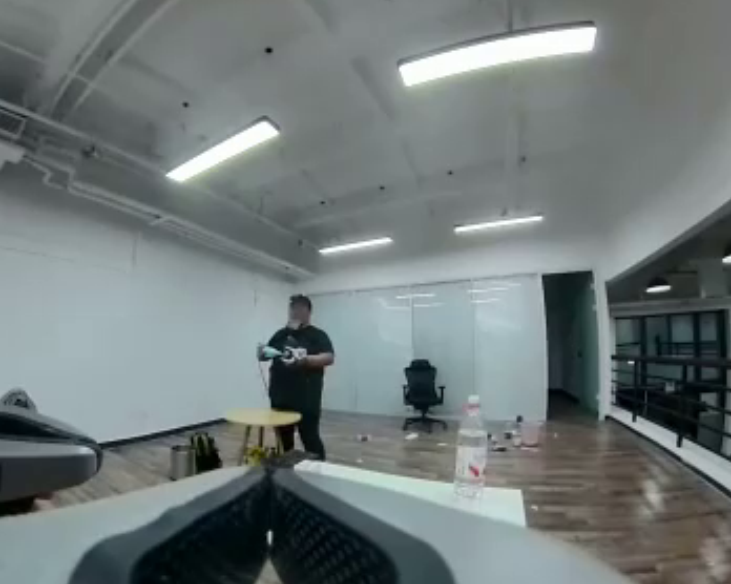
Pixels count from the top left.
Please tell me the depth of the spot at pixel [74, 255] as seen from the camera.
Roughly 2.47 m.
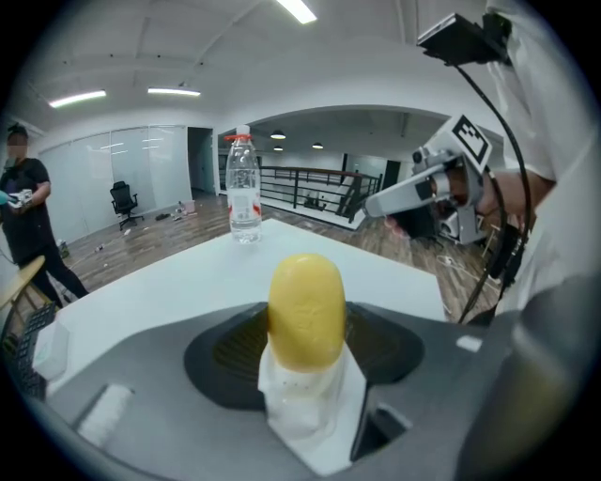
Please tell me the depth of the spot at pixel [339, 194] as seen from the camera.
Roughly 2.52 m.
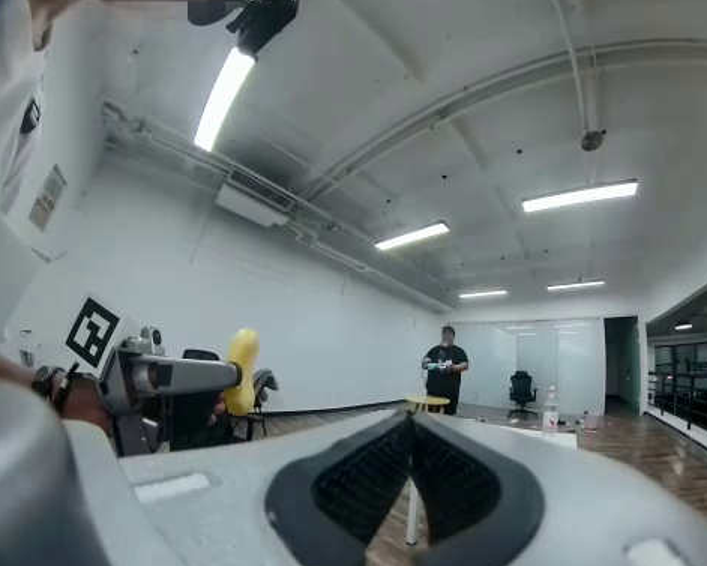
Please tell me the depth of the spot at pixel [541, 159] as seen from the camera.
Roughly 2.03 m.
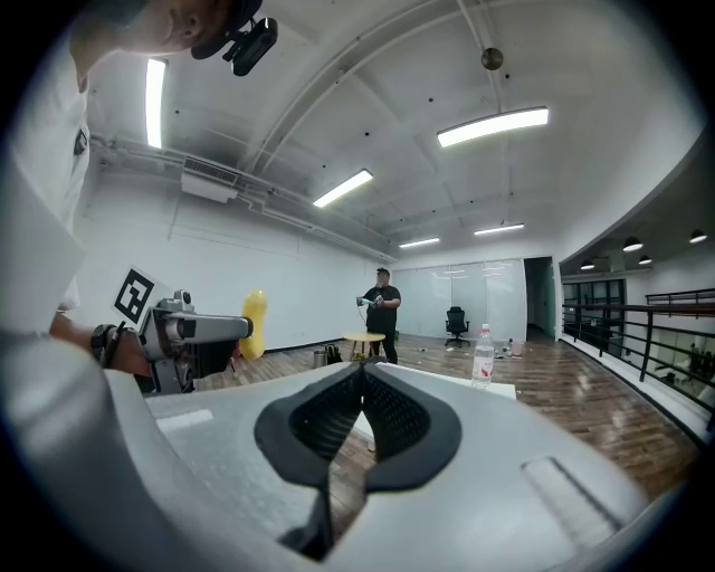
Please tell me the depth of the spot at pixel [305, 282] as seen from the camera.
Roughly 3.90 m.
